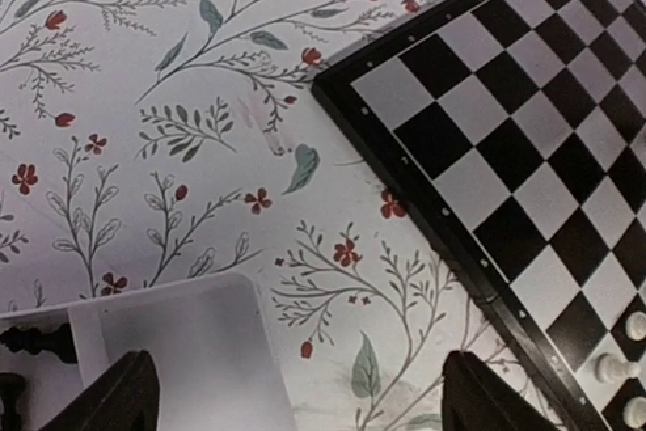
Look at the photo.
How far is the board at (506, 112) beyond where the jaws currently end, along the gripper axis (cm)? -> ~15.2 centimetres
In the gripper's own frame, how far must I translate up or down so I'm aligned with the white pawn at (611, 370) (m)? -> down by 0.089 metres
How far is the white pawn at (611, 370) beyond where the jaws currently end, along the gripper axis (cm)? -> ~4.5 centimetres
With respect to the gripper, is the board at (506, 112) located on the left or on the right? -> right
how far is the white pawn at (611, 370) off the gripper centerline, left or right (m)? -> right by 0.161 metres
